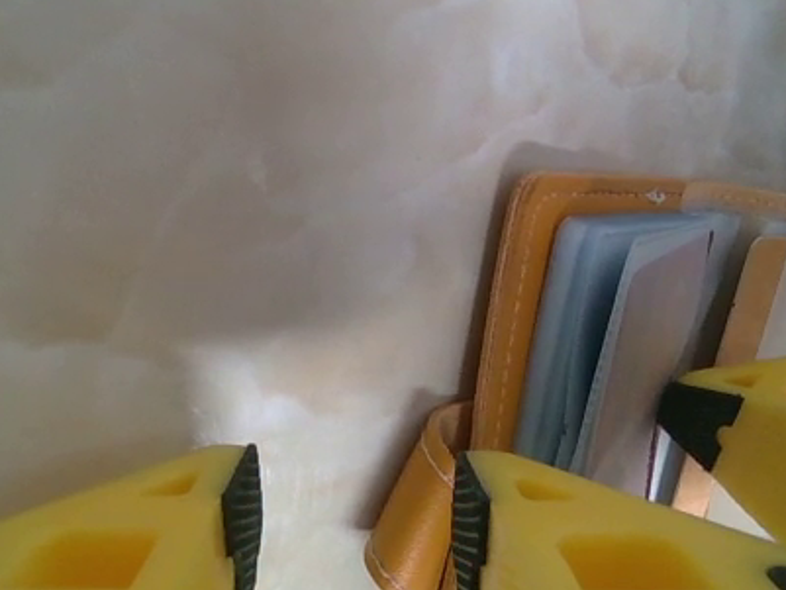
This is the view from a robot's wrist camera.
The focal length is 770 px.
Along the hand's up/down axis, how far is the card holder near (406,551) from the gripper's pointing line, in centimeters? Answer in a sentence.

Viewed through the wrist-mounted camera, the card holder near (406,551) is displaced vertically from the gripper's boresight by 2.8 cm down.

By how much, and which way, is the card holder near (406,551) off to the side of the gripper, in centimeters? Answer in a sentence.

Relative to the jaws, the side-to-side position of the card holder near (406,551) is 0.8 cm to the right.

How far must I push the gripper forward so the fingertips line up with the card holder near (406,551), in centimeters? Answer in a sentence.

Projected onto the approach axis, the distance from the fingertips to the card holder near (406,551) comes to 1.4 cm.

